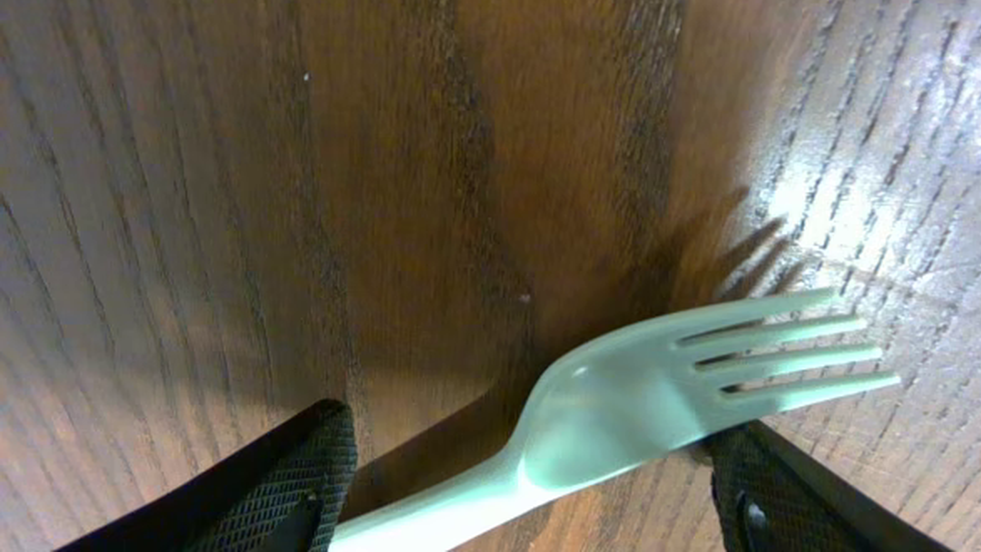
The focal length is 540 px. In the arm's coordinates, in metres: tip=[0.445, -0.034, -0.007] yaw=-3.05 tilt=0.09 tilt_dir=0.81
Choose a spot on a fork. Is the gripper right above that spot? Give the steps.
Fork: at (640, 393)
Going straight down, the gripper lands at: (528, 447)
Offset right in the picture ≈ 0.018 m
Offset up in the picture ≈ 0.014 m
Picture right, in the arm's axes = (cos(yaw), sin(yaw)) = (cos(-3.05), sin(-3.05)) = (-0.996, -0.091)
Picture up, in the arm's axes = (-sin(yaw), cos(yaw)) = (0.091, -0.996)
Move = offset right × picture right + offset up × picture up = 0.018 × (-0.996, -0.091) + 0.014 × (0.091, -0.996) = (-0.017, -0.016) m
New position = tip + move = (0.445, -0.034) + (-0.017, -0.016) = (0.428, -0.050) m
Distance to move = √((-0.017)² + (-0.016)²) = 0.023 m
Lined up (within 0.02 m)? 0.023 ≥ 0.02, so no
